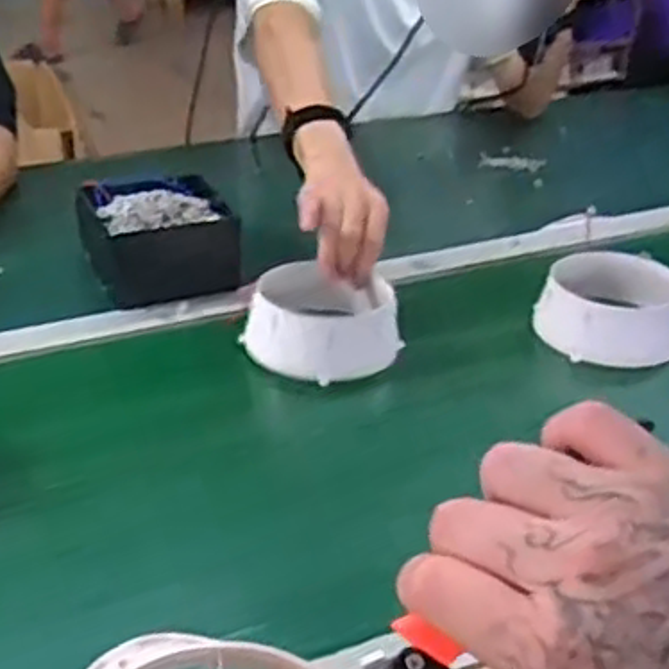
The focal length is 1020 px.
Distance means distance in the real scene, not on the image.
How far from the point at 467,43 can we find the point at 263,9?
1.033ft

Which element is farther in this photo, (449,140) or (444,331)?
(449,140)

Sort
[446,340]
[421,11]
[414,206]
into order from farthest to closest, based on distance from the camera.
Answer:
[414,206]
[421,11]
[446,340]

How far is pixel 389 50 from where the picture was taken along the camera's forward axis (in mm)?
1311

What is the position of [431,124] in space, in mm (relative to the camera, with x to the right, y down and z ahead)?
(133, -286, 1424)

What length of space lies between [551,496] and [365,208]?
1.908ft

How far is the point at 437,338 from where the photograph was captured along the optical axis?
0.912 m

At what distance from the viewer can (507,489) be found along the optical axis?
0.310m

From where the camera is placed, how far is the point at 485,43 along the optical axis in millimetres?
1327

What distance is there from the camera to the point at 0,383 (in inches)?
31.74

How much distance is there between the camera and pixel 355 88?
1.316 meters

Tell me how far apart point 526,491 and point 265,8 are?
0.908m

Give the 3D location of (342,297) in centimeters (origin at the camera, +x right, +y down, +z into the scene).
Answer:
(0.7, -3.1, 86.8)

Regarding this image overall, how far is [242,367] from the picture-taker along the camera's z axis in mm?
851

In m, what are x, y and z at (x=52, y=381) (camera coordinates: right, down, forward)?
(-0.229, 0.038, 0.821)

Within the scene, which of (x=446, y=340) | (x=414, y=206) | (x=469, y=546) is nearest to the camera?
(x=469, y=546)

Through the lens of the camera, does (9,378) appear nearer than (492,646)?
No

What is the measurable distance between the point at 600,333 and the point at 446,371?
131 millimetres

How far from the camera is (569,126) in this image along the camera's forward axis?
1374 millimetres

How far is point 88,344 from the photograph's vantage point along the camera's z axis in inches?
33.12

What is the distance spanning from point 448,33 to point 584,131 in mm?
223

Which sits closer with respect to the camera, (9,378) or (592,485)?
(592,485)

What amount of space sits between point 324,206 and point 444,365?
0.562 ft
